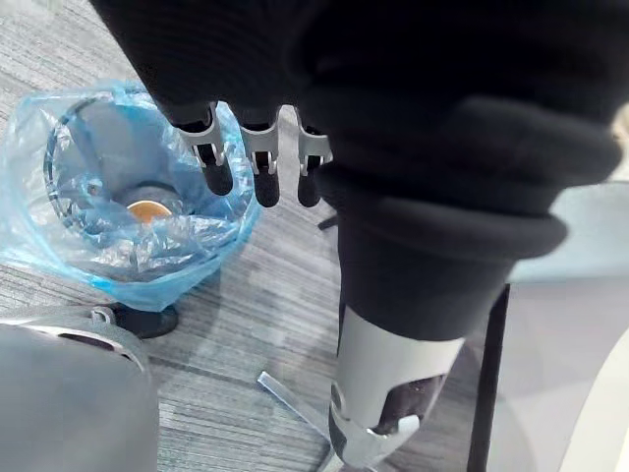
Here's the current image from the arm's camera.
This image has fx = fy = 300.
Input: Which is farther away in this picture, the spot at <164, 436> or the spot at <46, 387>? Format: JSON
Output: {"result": "spot at <164, 436>"}
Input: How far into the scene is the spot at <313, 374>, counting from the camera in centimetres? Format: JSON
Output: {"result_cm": 63.0}
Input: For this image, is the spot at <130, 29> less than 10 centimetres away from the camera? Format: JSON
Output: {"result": true}
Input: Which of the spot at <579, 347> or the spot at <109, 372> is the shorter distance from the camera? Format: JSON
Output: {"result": "spot at <109, 372>"}
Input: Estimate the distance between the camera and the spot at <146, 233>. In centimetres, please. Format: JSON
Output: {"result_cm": 29.7}
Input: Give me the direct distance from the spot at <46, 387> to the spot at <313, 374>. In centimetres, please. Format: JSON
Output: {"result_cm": 53.8}
